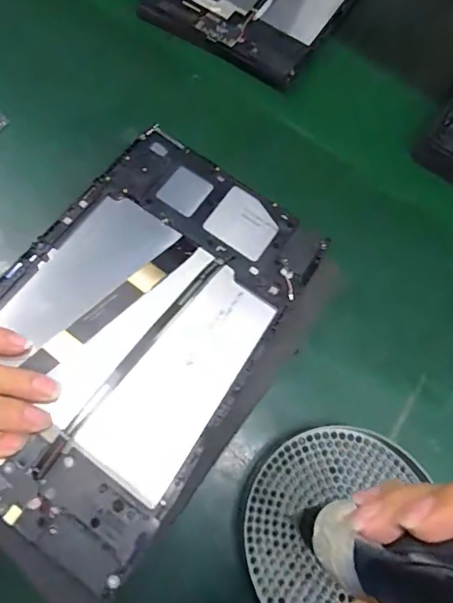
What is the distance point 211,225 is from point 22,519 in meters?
0.19

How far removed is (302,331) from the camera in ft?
0.98

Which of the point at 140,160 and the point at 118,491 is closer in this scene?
the point at 118,491

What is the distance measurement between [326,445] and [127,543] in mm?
127

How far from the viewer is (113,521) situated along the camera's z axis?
24.1 cm

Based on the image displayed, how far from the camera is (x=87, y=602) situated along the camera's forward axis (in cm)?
23.3

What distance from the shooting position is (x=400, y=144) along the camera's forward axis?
0.39m

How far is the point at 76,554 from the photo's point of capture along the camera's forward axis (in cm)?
23.4

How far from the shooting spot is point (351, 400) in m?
0.32

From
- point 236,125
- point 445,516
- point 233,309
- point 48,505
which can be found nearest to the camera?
point 445,516

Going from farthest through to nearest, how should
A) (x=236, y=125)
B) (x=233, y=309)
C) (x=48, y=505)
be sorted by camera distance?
(x=236, y=125), (x=233, y=309), (x=48, y=505)

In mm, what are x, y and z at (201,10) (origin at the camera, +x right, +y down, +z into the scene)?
(-21, -249, 376)

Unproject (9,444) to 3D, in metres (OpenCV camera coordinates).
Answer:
(-0.108, 0.069, 0.232)

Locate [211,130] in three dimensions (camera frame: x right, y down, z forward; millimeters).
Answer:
(-12, -132, 347)

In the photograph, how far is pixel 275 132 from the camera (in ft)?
1.20

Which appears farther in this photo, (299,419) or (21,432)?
(299,419)

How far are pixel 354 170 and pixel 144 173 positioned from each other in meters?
0.17

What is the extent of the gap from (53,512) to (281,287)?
0.576 feet

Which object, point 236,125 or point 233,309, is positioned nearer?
point 233,309

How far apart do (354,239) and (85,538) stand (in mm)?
257

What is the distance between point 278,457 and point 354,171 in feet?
0.72

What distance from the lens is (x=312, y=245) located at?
0.32 meters

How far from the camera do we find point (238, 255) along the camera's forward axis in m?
0.30
